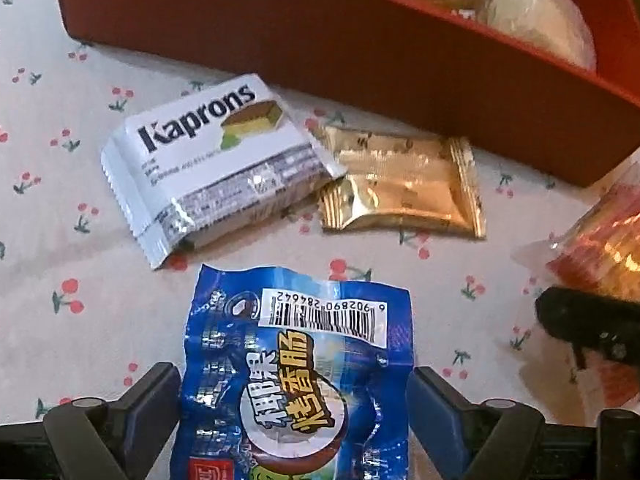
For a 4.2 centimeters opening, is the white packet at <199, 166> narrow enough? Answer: no
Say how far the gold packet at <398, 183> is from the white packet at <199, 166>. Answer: 8.3 centimeters
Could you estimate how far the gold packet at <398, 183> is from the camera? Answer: 22.6 centimeters
